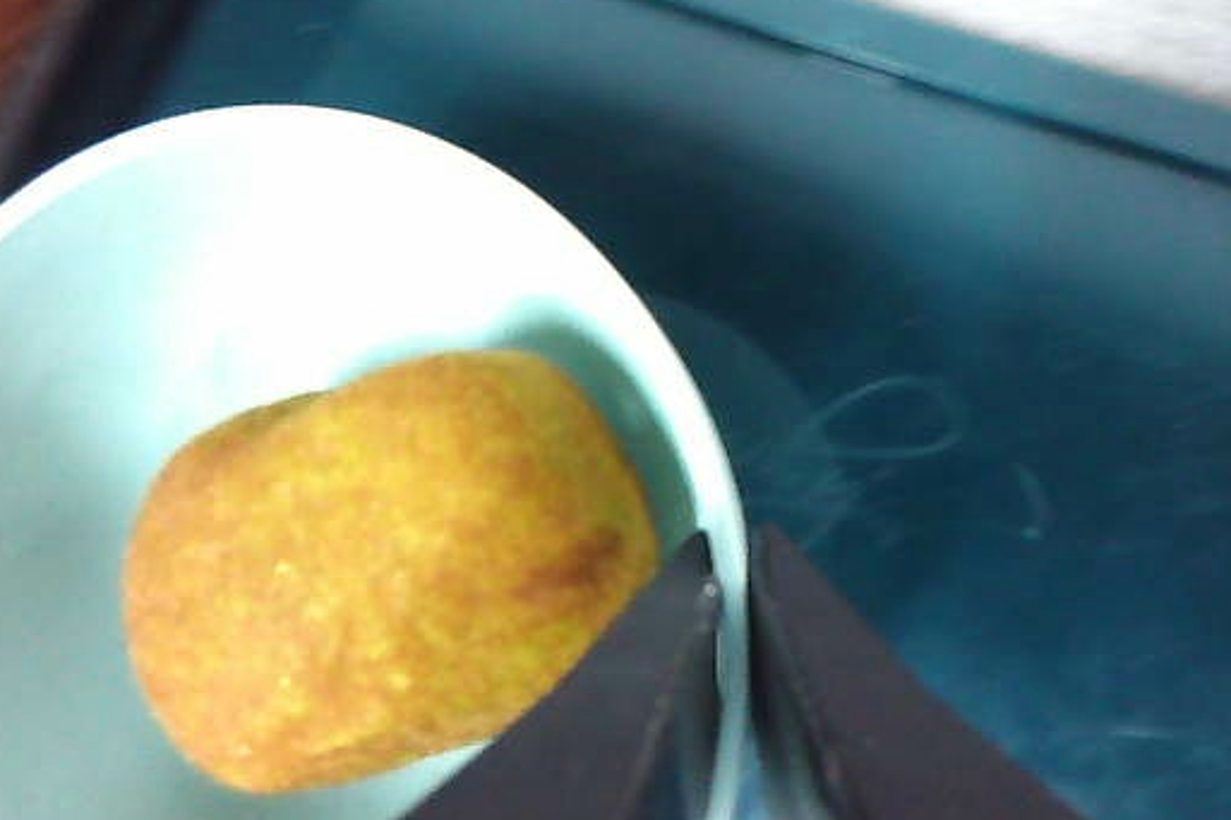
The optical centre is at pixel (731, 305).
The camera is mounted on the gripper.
What is the camera-relative position of the brown oval fruit, in cm, with the axes x forward, y left, z up? (12.6, 4.1, -3.0)
